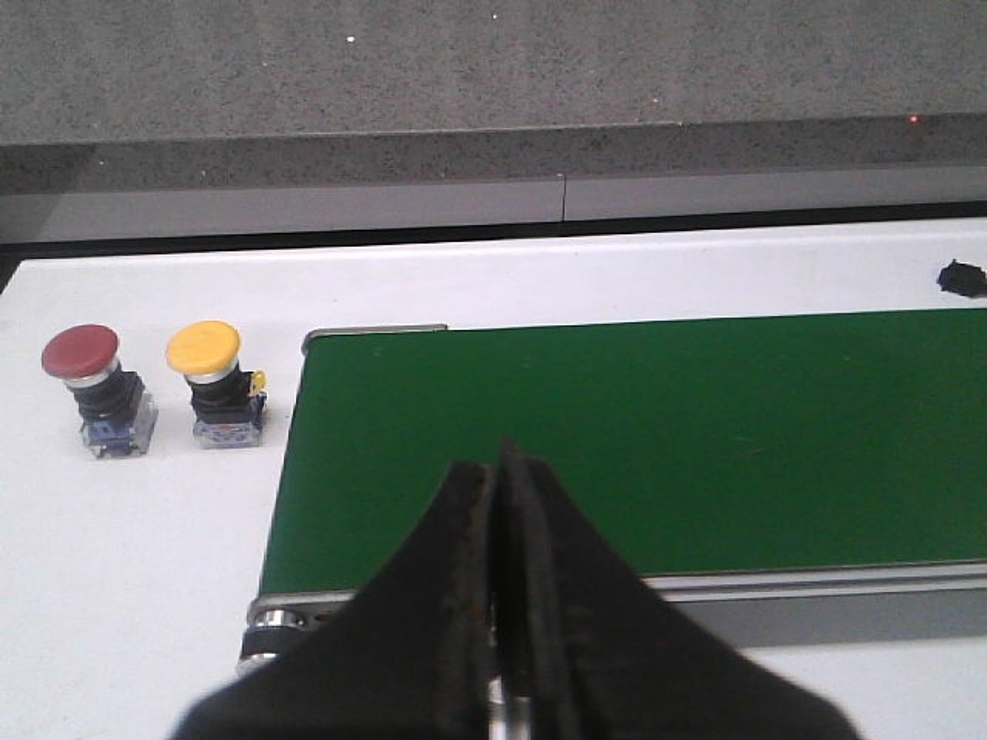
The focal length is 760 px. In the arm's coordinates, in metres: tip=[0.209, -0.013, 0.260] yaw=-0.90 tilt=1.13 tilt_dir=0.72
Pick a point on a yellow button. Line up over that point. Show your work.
Yellow button: at (204, 347)
Where the gripper would land: below the picture
Error right in the picture: about -0.163 m
Error up in the picture: about 0.219 m
Picture right, in the arm's axes = (cos(yaw), sin(yaw)) = (cos(-0.90), sin(-0.90)) = (0.622, -0.783)
Picture up, in the arm's axes = (-sin(yaw), cos(yaw)) = (0.783, 0.622)
Move = error right * picture right + error up * picture up = -0.163 * (0.622, -0.783) + 0.219 * (0.783, 0.622) = (0.070, 0.264) m
Goal = tip + move = (0.209, -0.013) + (0.070, 0.264) = (0.279, 0.251) m
Distance to move = sqrt(0.070^2 + 0.264^2) = 0.273 m
Lined up to begin with (within 0.02 m)? 0.273 >= 0.02, so no
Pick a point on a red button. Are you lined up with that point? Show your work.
Red button: at (80, 350)
Where the gripper would land: below the picture
Error right in the picture: about -0.226 m
Error up in the picture: about 0.217 m
Picture right, in the arm's axes = (cos(yaw), sin(yaw)) = (cos(-0.90), sin(-0.90)) = (0.622, -0.783)
Picture up, in the arm's axes = (-sin(yaw), cos(yaw)) = (0.783, 0.622)
Move = error right * picture right + error up * picture up = -0.226 * (0.622, -0.783) + 0.217 * (0.783, 0.622) = (0.029, 0.312) m
Goal = tip + move = (0.209, -0.013) + (0.029, 0.312) = (0.238, 0.299) m
Distance to move = sqrt(0.029^2 + 0.312^2) = 0.313 m
Lined up (within 0.02 m)? 0.313 >= 0.02, so no
